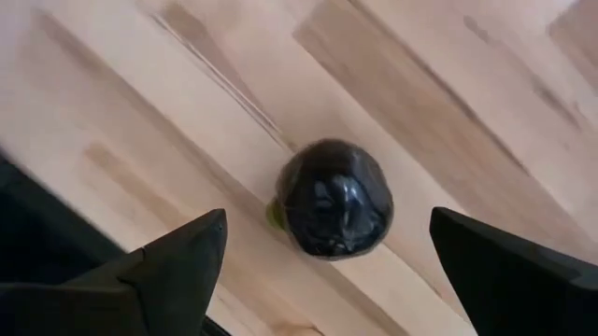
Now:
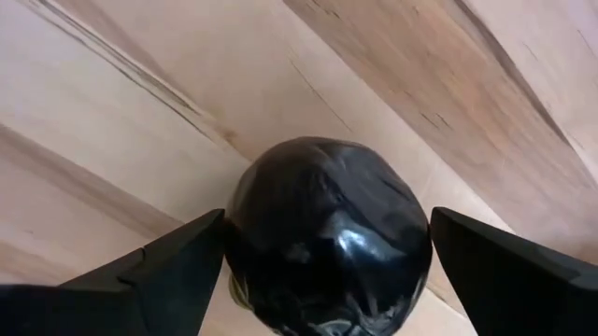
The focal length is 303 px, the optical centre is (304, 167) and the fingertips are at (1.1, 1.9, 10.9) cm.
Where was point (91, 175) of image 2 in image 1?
[212, 160]
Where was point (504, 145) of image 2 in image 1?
[478, 172]
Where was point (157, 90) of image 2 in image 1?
[258, 117]
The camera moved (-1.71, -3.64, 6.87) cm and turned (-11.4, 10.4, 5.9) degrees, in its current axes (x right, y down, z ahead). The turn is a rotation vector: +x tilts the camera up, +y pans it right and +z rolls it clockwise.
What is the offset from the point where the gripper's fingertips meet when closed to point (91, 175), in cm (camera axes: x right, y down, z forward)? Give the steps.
Same point in image 1: (212, 160)
Lens distortion: small
Corrected for the turn = (212, 160) rotated by (11.4, -10.4, -5.9) degrees = (141, 109)
Disparity in y = 109 − 175 = -66 px
Pixels from centre = 109 − 167 = -58 px
Depth = (focal length × move down − pixels from centre × move ahead) ÷ disparity = (303 × (-3.64) − (-58) × 6.87) ÷ (-66) = (-1102.92 − (-398.46)) ÷ (-66) = -704.46 ÷ (-66) = 10.7 cm
Right of the camera ≈ -7.7 cm
Down from the camera ≈ 0.3 cm
From the fingertips = (right, down, depth) − fingertips = (-7.7, 0.3, 10.7) − (1.1, 1.9, 10.9) = (-8.8, -1.6, -0.2) cm
Would the fingertips close on that exact spot? no
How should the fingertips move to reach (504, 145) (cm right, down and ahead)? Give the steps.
Same point in image 1: (478, 172)
Lens distortion: small
Corrected for the turn = (478, 172) rotated by (11.4, -10.4, -5.9) degrees = (410, 99)
Disparity in x = 410 − 504 = -94 px
Pixels from centre = 410 − 304 = 106 px
Depth = (focal length × move right − pixels from centre × move ahead) ÷ disparity = (303 × (-1.71) − 106 × 6.87) ÷ (-94) = (-518.13 − 728.22) ÷ (-94) = -1246.35 ÷ (-94) = 13.3 cm
Right of the camera = (x − centre x) × depth ÷ focal length = (504 − 304) × 13.3 ÷ 303 = 8.8 cm
Down from the camera = (y − centre y) × depth ÷ focal length = (145 − 167) × 13.3 ÷ 303 = -1.0 cm
From the fingertips = (right, down, depth) − fingertips = (8.8, -1.0, 13.3) − (1.1, 1.9, 10.9) = (7.7, -2.9, 2.4) cm
Would the fingertips close on that exact spot? no
